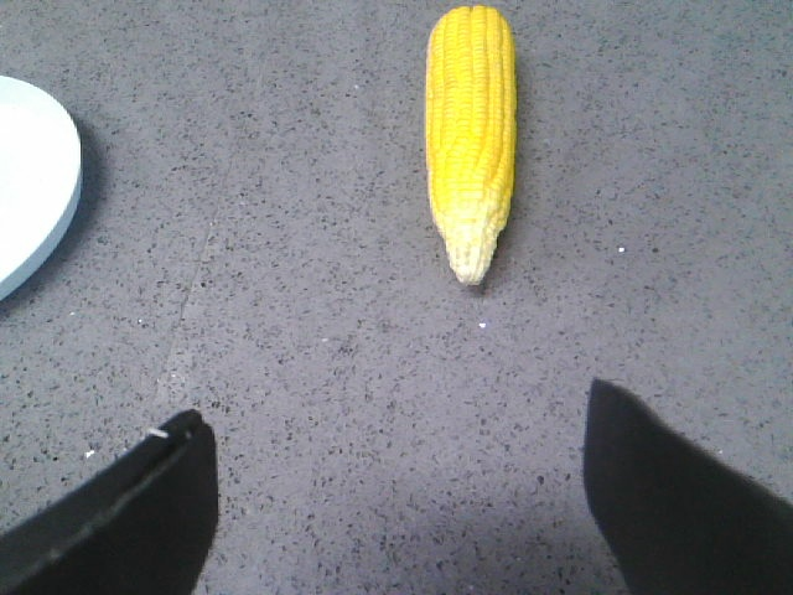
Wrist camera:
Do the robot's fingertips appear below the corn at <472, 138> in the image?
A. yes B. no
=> A.
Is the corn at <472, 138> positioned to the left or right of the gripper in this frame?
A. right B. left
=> A.
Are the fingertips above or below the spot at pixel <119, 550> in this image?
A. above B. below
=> A.
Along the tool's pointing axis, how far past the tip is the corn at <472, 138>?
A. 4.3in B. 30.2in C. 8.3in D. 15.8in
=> C.
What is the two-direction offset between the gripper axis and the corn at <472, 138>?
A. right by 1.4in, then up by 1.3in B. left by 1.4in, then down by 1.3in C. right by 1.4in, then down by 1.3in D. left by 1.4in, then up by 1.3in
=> A.
